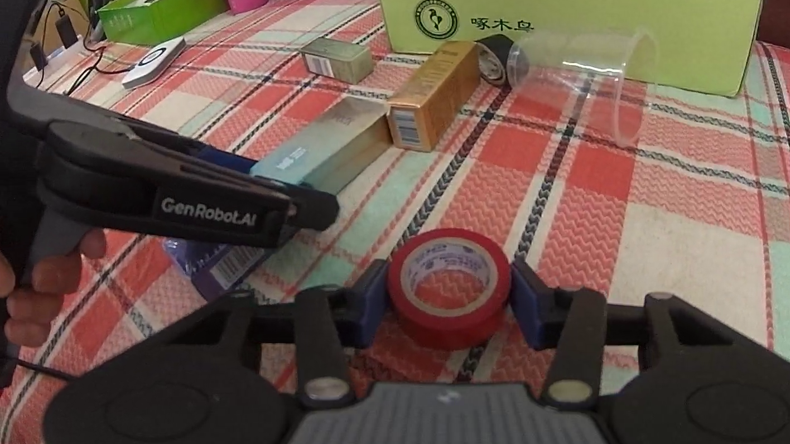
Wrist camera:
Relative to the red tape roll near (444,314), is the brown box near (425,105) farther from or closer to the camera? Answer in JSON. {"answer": "farther"}
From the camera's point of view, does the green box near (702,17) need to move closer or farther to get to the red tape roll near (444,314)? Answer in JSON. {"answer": "closer"}
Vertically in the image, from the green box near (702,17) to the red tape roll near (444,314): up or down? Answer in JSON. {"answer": "down"}
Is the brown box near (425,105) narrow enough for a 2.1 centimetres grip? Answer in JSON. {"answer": false}
